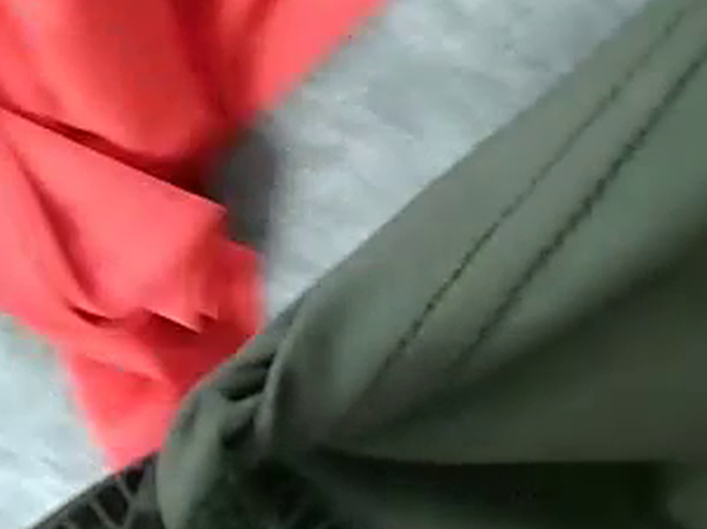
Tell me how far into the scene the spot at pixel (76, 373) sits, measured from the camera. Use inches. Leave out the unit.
9.3

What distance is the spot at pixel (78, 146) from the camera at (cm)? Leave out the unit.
20.2

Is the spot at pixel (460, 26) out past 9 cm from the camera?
yes

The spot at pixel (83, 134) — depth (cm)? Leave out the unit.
20.6

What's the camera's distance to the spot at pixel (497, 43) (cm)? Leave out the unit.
23.3

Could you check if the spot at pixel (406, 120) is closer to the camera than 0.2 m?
no

